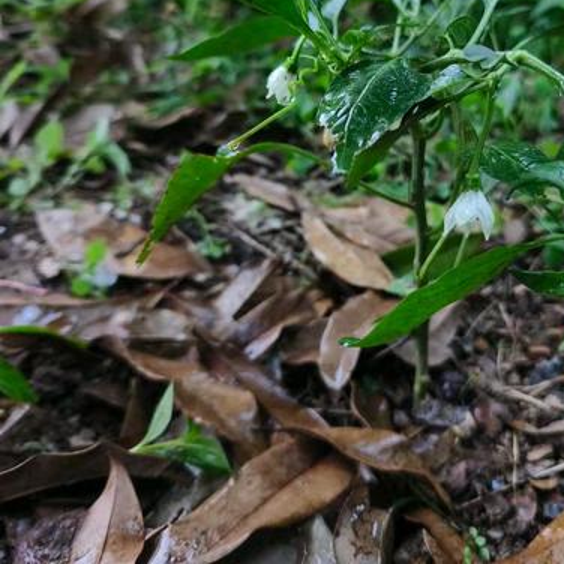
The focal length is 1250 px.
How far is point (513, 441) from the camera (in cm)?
43.5
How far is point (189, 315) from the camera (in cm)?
48.0
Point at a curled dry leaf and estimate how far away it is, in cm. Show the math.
Pixel: (341, 438)
Opposite edges: (215, 363), (446, 495)
Size in pixels = sqrt((446 - 215)^2 + (495 - 363)^2) = 266 px
True size: about 8.9 cm
Distance = focal length * true size / size in pixels = 1250 * 8.9 / 266 = 41.8 cm
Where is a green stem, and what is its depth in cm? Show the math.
Pixel: (419, 257)
Opposite edges: (416, 122), (419, 401)
Size in pixels = sqrt((419 - 416)^2 + (401 - 122)^2) = 279 px
True size: about 9.5 cm
Distance = focal length * true size / size in pixels = 1250 * 9.5 / 279 = 42.6 cm
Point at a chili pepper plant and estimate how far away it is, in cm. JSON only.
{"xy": [423, 113], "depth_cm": 35.7}
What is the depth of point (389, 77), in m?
0.345
